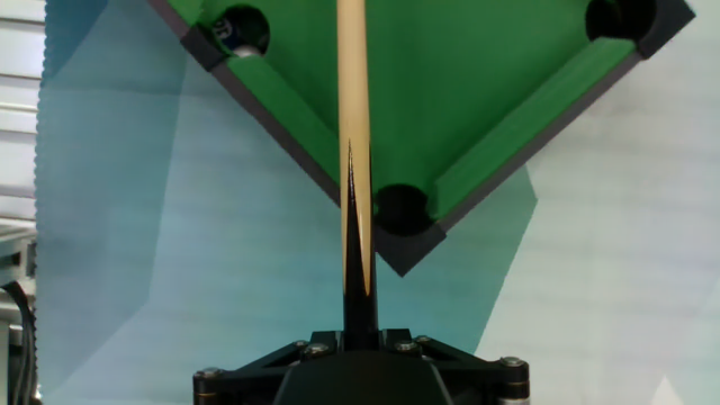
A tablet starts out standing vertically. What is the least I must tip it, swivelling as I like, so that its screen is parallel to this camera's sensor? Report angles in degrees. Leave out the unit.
85
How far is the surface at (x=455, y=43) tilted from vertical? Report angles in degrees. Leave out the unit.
89
